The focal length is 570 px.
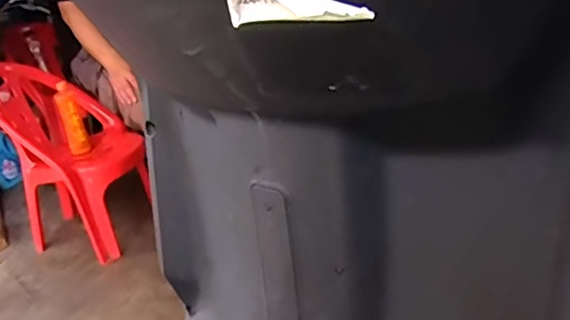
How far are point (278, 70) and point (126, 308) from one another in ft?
4.25

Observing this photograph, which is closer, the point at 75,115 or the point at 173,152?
the point at 173,152

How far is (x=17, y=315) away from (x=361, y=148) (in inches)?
56.09

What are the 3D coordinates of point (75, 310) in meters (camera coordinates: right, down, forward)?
(-0.542, 0.391, 1.484)

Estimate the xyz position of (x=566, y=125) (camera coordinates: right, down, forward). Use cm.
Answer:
(13.8, -1.7, 28.0)

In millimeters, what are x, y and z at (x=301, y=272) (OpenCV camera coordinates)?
(11, 74, 377)

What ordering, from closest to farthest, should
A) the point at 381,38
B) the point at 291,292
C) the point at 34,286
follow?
the point at 381,38 → the point at 291,292 → the point at 34,286

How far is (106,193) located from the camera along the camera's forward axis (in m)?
1.71

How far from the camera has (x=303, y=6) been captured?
0.791 ft

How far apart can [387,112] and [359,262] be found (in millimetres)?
117

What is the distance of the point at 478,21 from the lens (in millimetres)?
249

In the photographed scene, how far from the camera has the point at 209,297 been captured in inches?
21.52

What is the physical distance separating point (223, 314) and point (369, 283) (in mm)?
191

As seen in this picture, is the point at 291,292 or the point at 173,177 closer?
the point at 291,292

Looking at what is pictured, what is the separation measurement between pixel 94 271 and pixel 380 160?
1.49 metres

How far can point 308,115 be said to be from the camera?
31.7cm

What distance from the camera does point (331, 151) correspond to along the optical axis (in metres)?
0.35

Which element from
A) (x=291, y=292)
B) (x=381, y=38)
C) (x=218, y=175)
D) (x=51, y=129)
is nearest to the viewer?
(x=381, y=38)

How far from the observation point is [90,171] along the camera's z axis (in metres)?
1.69

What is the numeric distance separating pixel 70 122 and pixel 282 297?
5.177 feet

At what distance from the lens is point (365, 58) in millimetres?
266

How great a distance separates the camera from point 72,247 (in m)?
1.83

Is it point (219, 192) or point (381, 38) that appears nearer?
point (381, 38)
